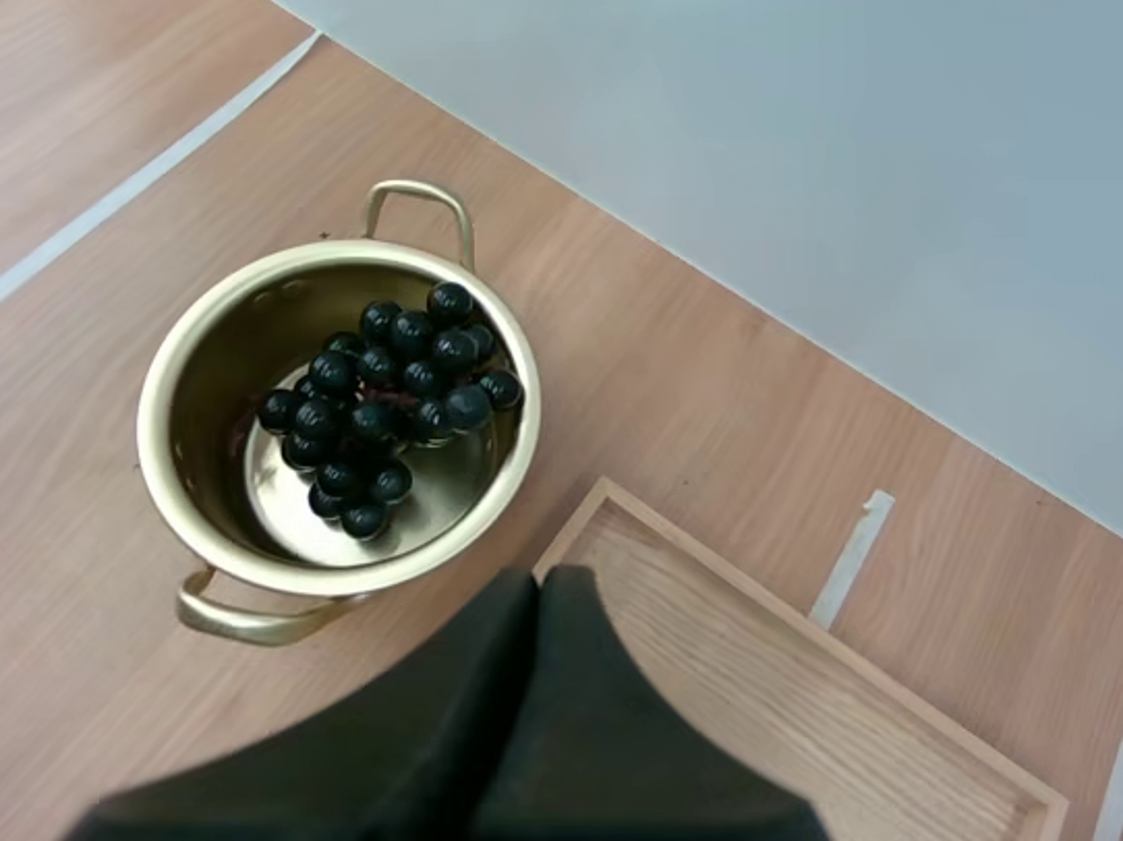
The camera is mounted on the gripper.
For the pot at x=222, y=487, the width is 16.4 cm.
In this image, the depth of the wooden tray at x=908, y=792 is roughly 36.8 cm.
